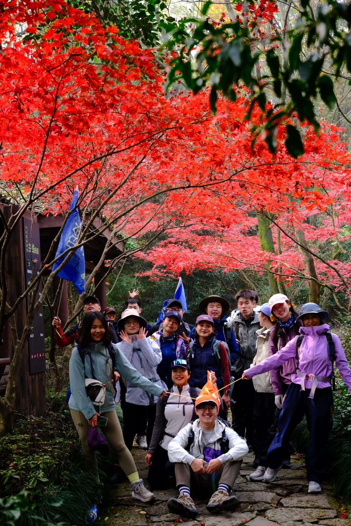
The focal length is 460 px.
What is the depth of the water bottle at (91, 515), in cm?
396.7
